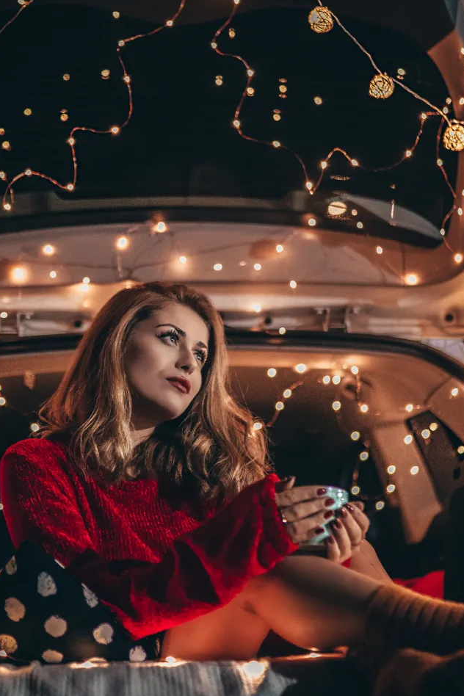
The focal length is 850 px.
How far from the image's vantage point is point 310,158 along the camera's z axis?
7.19 feet

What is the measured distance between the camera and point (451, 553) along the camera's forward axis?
1.94 metres

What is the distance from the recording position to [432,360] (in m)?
2.11

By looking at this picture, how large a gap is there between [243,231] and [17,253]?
58 cm

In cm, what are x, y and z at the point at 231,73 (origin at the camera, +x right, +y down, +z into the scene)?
(0, -67, 206)

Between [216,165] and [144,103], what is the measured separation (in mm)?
241

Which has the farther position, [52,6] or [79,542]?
[52,6]

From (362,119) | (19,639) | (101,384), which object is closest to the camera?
(19,639)

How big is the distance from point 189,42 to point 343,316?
2.52ft

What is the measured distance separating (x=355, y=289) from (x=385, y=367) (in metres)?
0.21

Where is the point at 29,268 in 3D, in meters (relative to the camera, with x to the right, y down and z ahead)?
(-0.51, -0.20, 2.15)

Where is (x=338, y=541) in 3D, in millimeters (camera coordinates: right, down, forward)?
(175, 316, 1407)

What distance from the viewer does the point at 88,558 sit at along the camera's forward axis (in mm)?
1405

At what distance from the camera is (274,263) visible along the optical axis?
7.20 ft

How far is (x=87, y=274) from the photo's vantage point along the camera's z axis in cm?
216

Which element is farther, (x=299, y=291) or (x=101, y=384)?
(x=299, y=291)

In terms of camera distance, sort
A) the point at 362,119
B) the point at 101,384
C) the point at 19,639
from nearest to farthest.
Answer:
the point at 19,639 → the point at 101,384 → the point at 362,119

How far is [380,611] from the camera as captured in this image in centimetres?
118

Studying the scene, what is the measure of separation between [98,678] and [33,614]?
0.24m

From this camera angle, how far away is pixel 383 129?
84.8 inches

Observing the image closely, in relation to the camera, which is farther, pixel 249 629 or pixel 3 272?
pixel 3 272

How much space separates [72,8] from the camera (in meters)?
1.90

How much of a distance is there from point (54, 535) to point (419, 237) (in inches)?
50.7
